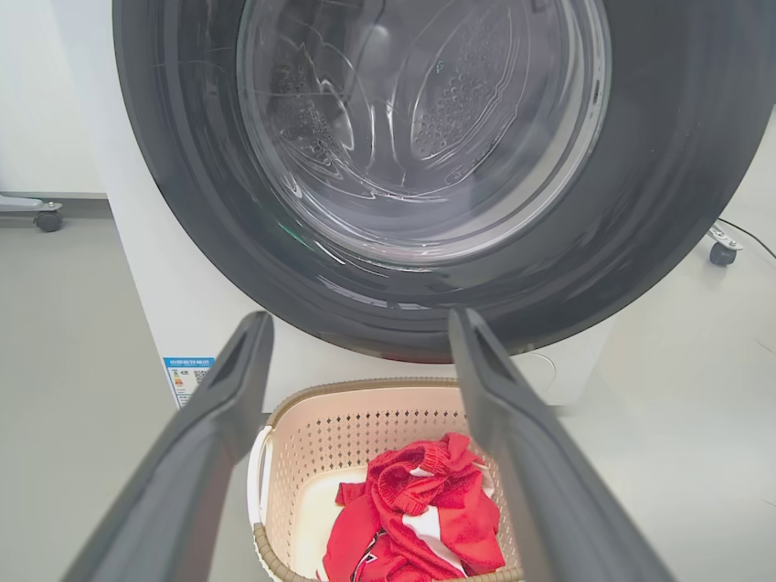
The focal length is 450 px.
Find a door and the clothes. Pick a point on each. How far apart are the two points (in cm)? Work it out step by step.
Door: pixel (180, 153), depth ≈ 38.5 cm
Clothes: pixel (427, 510), depth ≈ 40.4 cm
Offset in the image plane ≈ 38.3 cm
Depth offset = 40.4 - 38.5 = 1.9 cm
Distance = √(offset in the image plane² + depth offset²) = √(38.3² + 1.9²) = 38.3 cm
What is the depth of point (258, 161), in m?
0.424
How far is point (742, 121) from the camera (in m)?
0.286
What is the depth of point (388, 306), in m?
0.448
